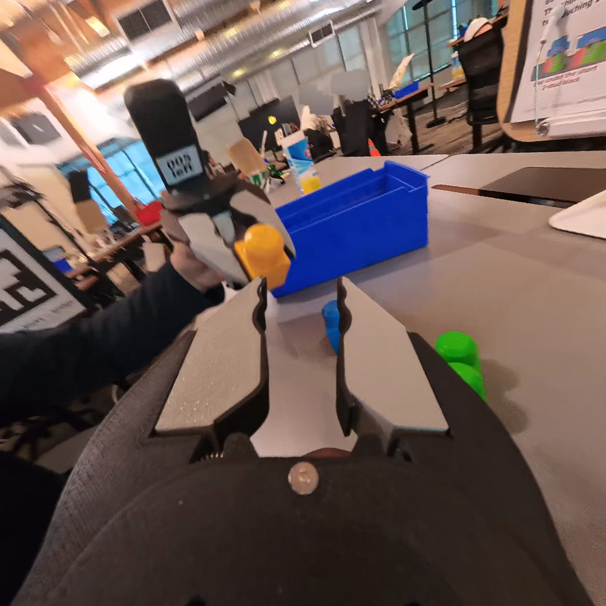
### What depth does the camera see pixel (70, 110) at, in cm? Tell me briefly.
The distance between the lens and pixel (70, 110) is 410.2 centimetres.

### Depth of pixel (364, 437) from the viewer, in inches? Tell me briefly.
The distance from the camera to pixel (364, 437) is 2.4 inches.

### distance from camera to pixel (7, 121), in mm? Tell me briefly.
From the viewpoint of this photo, pixel (7, 121) is 3993 millimetres away.

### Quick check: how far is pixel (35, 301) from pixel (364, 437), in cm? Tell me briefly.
As the crow flies, pixel (35, 301) to pixel (364, 437) is 97.4 centimetres.

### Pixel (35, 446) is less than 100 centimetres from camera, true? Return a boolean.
False

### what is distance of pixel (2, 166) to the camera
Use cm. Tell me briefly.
The estimated depth of pixel (2, 166) from the camera is 375.1 centimetres.

